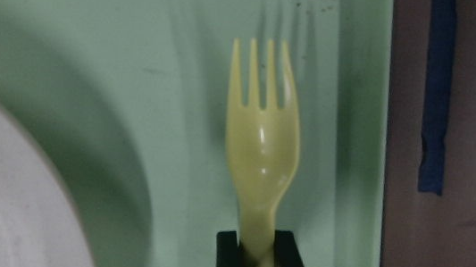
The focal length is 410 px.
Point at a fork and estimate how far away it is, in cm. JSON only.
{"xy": [263, 133], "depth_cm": 14.7}
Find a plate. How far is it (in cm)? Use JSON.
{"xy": [14, 264], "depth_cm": 16.6}
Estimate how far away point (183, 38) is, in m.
0.150
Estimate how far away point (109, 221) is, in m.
0.165
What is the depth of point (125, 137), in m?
0.158
